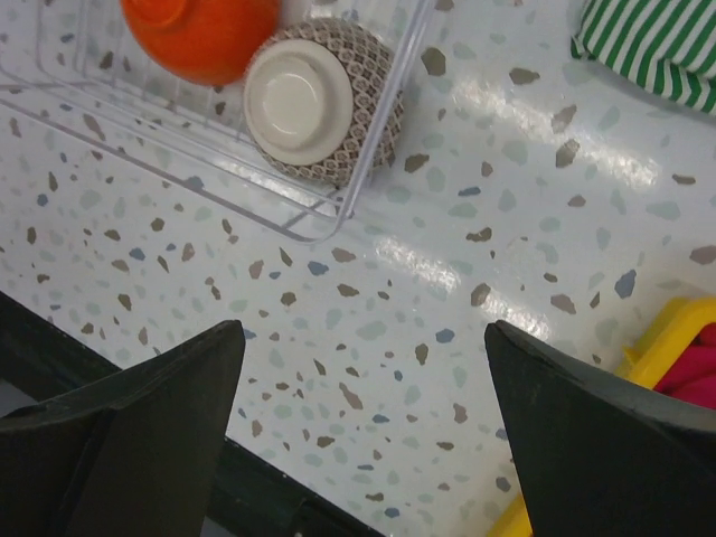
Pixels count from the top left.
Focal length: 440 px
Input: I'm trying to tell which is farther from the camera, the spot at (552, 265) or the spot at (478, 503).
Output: the spot at (478, 503)
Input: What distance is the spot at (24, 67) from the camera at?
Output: approximately 40.8 cm
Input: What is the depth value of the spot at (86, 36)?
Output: approximately 38.2 cm
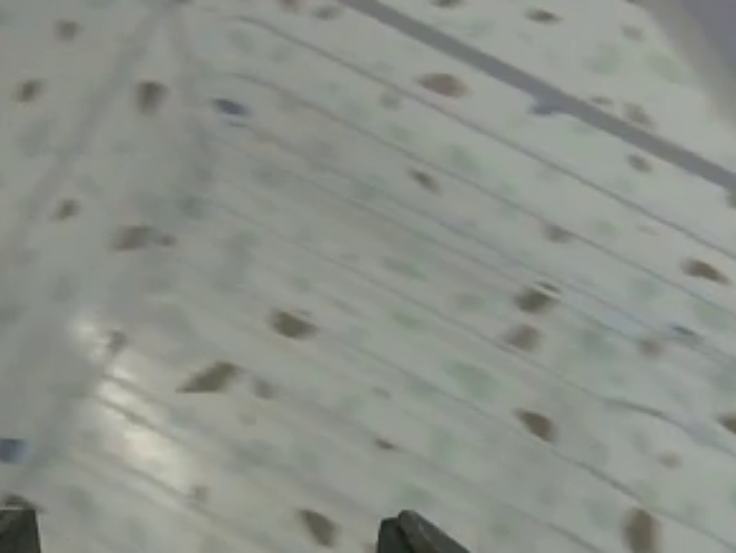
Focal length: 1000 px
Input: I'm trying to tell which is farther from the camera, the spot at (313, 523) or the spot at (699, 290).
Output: the spot at (699, 290)
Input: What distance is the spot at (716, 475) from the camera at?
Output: approximately 45.3 cm
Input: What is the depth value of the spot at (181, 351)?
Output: approximately 43.2 cm
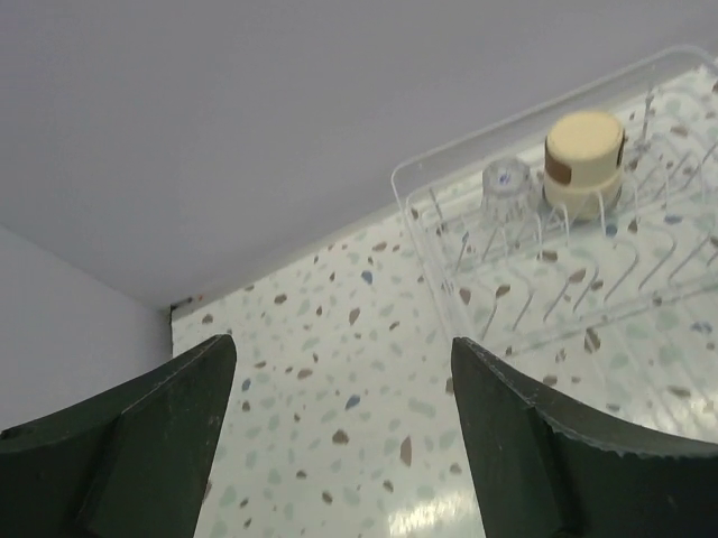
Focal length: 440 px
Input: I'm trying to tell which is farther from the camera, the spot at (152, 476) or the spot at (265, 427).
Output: the spot at (265, 427)
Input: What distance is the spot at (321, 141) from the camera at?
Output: approximately 50.6 cm
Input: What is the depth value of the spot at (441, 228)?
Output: approximately 54.4 cm
